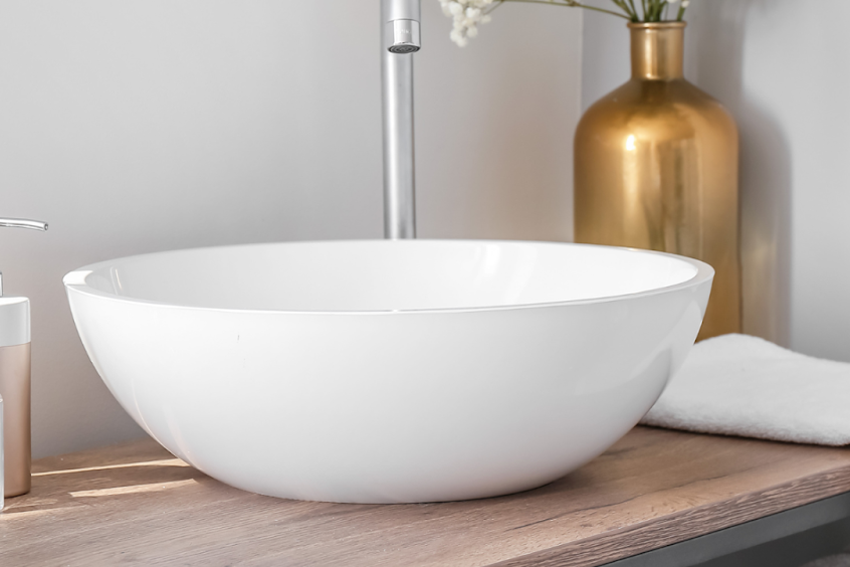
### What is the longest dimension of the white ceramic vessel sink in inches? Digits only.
13

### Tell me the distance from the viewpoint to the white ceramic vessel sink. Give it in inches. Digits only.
40

